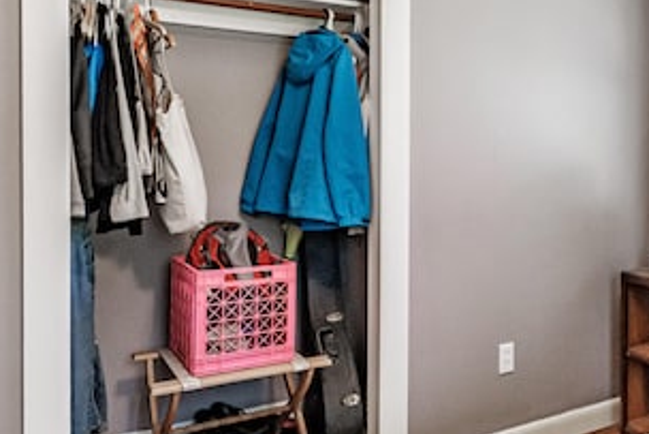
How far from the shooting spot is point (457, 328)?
2.48m

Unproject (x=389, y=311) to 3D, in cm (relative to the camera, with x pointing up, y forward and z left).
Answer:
(-33, 233, -24)

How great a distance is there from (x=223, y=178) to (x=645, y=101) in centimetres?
191

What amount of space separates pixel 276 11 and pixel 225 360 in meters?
1.35

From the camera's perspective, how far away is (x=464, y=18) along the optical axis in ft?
7.77

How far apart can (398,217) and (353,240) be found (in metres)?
0.50

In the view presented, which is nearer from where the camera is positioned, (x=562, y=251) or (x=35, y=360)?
(x=35, y=360)

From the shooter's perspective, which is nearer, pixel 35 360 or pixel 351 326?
pixel 35 360

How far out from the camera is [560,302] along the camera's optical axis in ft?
8.82

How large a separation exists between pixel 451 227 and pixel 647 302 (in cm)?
99

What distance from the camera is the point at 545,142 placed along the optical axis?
2.58 metres

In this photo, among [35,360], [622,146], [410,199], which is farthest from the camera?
[622,146]

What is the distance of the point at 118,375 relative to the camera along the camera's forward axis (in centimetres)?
268

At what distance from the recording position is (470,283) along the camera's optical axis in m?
2.49

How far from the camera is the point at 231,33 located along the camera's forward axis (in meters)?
2.68

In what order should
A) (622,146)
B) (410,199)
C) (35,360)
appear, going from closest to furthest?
1. (35,360)
2. (410,199)
3. (622,146)

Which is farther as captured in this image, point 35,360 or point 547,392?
point 547,392

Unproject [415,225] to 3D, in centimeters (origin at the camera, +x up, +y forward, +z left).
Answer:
(-3, 236, -34)

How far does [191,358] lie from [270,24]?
131cm

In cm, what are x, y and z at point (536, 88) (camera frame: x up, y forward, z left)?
(52, 254, -86)

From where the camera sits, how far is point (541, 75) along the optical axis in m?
2.55

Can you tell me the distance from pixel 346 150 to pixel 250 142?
57 cm

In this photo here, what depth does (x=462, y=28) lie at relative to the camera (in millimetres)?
2367
